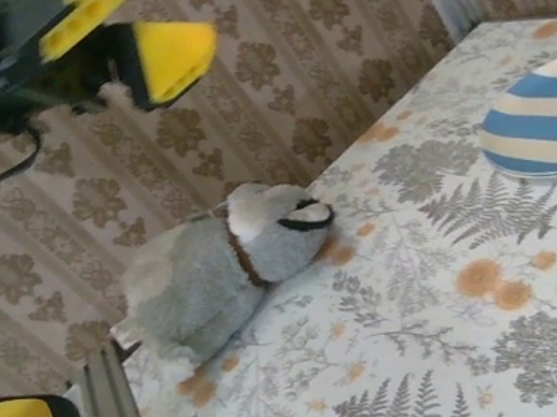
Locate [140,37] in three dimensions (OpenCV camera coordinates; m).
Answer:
(-0.094, -0.117, 0.402)

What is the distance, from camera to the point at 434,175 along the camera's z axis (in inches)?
24.70

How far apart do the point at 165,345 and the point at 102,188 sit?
0.899 ft

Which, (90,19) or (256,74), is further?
(256,74)

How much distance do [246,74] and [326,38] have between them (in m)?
0.136

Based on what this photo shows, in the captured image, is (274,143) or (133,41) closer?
(133,41)

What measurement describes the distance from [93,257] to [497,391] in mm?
564

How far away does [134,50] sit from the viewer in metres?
0.404

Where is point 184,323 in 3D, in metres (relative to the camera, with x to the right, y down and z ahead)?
(-0.093, 0.116, 0.588)

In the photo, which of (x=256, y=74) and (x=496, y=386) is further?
(x=256, y=74)

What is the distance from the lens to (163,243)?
647 mm

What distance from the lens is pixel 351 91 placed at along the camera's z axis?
87.4 centimetres

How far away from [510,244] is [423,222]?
111mm

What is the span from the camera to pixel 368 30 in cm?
86.1

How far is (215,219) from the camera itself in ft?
2.127

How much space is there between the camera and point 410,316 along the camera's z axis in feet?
1.617

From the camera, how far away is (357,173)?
736 mm

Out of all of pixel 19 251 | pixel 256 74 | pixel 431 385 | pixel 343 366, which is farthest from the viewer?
pixel 256 74

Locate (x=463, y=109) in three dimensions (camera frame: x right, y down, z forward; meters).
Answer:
(0.228, -0.123, 0.688)

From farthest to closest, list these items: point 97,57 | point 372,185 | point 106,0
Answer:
1. point 372,185
2. point 97,57
3. point 106,0

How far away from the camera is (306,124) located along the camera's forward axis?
85.9 cm

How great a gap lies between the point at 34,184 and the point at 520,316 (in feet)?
1.930

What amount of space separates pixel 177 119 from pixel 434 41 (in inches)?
17.09
